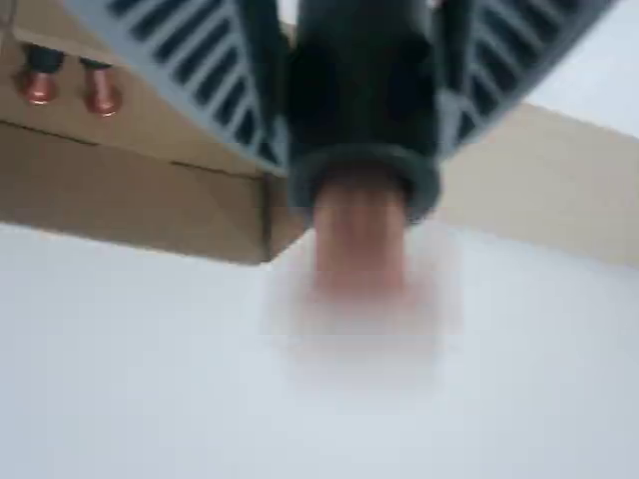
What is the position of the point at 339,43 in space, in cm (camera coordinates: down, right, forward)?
(-5.0, 0.5, 11.6)

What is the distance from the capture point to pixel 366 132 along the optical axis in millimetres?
108

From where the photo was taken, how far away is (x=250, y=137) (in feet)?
0.407

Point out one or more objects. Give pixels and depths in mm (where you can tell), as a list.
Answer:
- black sleeve (362, 89): 112 mm
- copper bolt (360, 234)

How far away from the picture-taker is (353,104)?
4.39 inches

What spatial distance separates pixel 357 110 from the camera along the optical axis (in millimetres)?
111

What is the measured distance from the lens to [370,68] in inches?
4.44

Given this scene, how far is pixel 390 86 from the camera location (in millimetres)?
112

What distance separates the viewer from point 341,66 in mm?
115

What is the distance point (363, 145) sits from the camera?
108 millimetres
